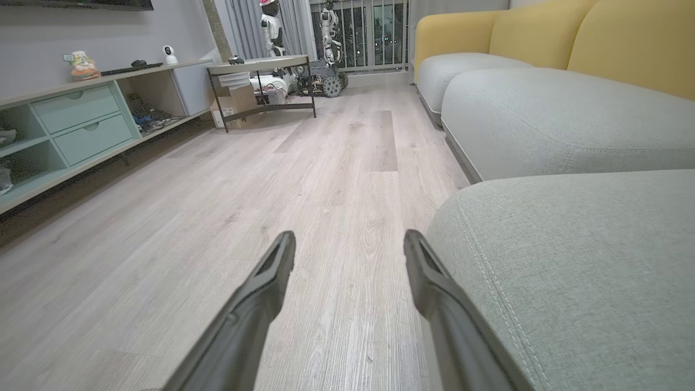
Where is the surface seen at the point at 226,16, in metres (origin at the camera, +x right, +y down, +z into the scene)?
(-1.356, -2.024, 3.015)

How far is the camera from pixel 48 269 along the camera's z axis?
2.975ft

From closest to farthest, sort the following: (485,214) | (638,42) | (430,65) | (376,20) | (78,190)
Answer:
(485,214) → (638,42) → (78,190) → (430,65) → (376,20)

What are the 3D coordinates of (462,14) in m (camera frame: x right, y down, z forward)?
(1.057, -1.668, 2.466)

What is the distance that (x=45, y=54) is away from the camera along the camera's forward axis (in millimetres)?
1388

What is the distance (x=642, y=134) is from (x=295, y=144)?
1.574m

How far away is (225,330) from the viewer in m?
0.075

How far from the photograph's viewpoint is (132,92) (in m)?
1.966

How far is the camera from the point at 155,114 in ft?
6.433

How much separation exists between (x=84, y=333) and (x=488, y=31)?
3208mm

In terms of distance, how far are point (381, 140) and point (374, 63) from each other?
2598 mm

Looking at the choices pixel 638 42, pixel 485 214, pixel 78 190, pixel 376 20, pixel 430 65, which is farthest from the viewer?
pixel 376 20

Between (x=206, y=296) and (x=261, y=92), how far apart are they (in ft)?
7.611

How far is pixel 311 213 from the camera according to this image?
1.051m

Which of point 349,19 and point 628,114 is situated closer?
point 628,114

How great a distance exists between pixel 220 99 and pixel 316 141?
96.9 cm

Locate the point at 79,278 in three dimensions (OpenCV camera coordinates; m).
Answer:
(-0.867, 0.266, 0.851)

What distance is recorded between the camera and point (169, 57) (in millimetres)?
2169

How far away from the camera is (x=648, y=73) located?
934 millimetres

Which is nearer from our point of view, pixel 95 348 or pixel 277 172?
pixel 95 348

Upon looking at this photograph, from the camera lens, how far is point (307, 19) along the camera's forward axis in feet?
11.025

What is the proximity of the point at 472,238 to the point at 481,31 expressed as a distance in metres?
2.827

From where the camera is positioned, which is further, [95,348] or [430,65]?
[430,65]
